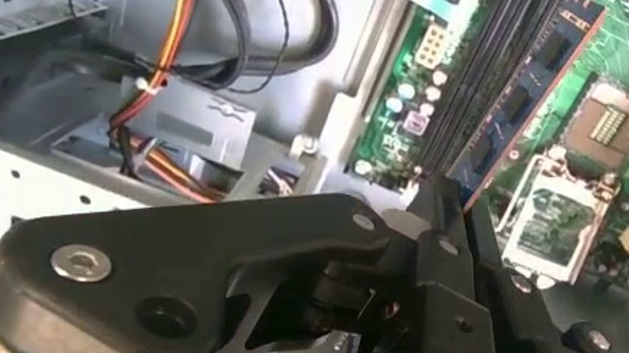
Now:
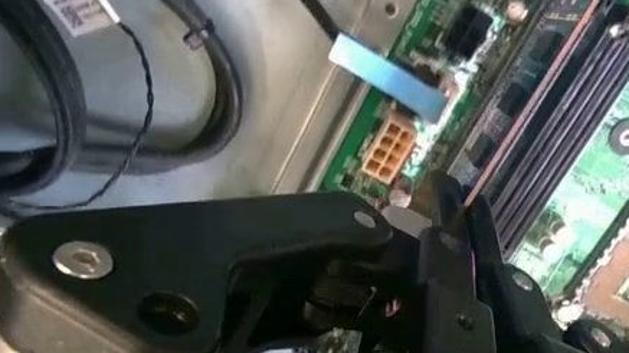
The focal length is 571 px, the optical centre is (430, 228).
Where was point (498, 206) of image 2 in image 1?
[502, 81]
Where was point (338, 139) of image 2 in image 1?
[400, 42]
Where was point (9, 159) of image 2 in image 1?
[210, 67]
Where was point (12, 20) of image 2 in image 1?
out of view
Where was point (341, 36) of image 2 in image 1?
out of view
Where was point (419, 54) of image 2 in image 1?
out of view
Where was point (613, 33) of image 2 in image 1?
out of view
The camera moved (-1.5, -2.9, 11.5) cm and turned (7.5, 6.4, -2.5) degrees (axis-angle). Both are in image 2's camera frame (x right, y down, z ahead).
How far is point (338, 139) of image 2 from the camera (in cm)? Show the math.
Same point in image 1: (400, 42)
Lens distortion: small
Corrected for the turn = (400, 42) rotated by (-7.5, -6.4, 2.5) degrees = (344, 118)
Parallax in y = 118 - 139 = -21 px
Pixels from centre = 118 - 228 = -110 px
Depth = (focal length × move down - pixels from centre × move ahead) / parallax = (571 × (-2.9) - (-110) × 11.5) / (-21) = (-1655.9 - (-1265)) / (-21) = -390.9 / (-21) = 18.6 cm
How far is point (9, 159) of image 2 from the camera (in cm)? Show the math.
Same point in image 1: (210, 67)
Lens distortion: small
Corrected for the turn = (210, 67) rotated by (-7.5, -6.4, 2.5) degrees = (147, 128)
Parallax in x = 147 - 9 = 138 px
Pixels from centre = 147 - 430 = -283 px
Depth = (focal length × move right - pixels from centre × move ahead) / parallax = (571 × (-1.5) - (-283) × 11.5) / 138 = (-856.5 - (-3254.5)) / 138 = 2398 / 138 = 17.4 cm
